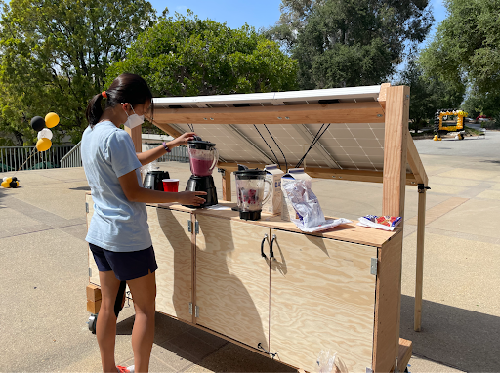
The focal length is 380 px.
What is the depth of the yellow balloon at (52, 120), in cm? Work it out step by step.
Edge pixels: (51, 112), (51, 127)
True span ≈ 31.6 cm
Span in pixels = 127 − 112 = 15 px
Depth = focal length × true span ÷ span in pixels = 380 × 31.6 ÷ 15 = 800.5 cm
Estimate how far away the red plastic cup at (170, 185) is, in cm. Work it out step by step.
Edge pixels: (162, 185), (178, 185)
True span ≈ 11.7 cm
Span in pixels = 178 − 162 = 16 px
Depth = focal length × true span ÷ span in pixels = 380 × 11.7 ÷ 16 = 277.9 cm
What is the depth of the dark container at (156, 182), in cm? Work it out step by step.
Edge pixels: (144, 178), (169, 178)
True span ≈ 19.7 cm
Span in pixels = 169 − 144 = 25 px
Depth = focal length × true span ÷ span in pixels = 380 × 19.7 ÷ 25 = 299.4 cm
